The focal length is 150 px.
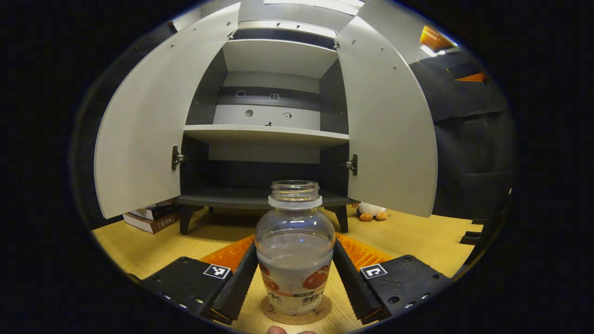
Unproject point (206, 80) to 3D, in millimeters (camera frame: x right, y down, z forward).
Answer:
(-293, -327, 333)

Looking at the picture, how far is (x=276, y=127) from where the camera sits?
0.34 meters

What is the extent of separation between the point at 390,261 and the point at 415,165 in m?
0.20

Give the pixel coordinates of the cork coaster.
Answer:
(297, 319)

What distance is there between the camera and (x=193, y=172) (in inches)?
14.81

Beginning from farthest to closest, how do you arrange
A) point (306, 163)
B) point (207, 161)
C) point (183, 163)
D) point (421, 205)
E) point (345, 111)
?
1. point (306, 163)
2. point (207, 161)
3. point (345, 111)
4. point (183, 163)
5. point (421, 205)

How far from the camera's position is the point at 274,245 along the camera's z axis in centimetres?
9.5

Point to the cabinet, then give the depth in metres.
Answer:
[264,134], 0.367 metres

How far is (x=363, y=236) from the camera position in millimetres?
373

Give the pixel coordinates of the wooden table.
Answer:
(138, 250)

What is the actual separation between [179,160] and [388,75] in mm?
522

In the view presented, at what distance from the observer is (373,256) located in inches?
3.37

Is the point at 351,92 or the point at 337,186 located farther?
the point at 337,186

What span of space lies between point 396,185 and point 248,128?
34.8cm

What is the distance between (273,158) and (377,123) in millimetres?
414

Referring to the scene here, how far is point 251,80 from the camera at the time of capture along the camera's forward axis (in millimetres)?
549

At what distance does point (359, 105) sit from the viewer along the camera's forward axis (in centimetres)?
33.9

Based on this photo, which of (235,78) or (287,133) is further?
(235,78)

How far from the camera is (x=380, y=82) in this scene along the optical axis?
9.61 inches

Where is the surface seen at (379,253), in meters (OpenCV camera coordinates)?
(0.067, 0.078, 0.088)
